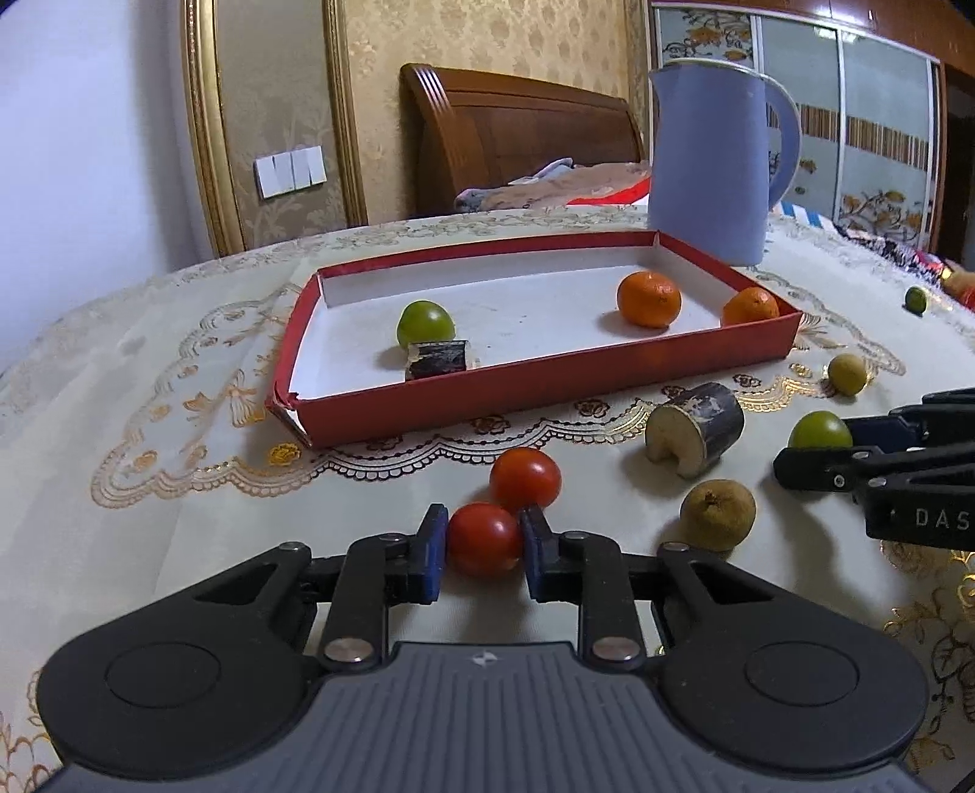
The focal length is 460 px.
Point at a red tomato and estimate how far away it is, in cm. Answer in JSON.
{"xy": [483, 540], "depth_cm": 13.3}
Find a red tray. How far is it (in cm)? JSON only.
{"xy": [549, 382], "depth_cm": 22.4}
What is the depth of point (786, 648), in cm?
5.2
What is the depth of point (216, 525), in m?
0.176
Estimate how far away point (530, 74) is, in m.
1.492
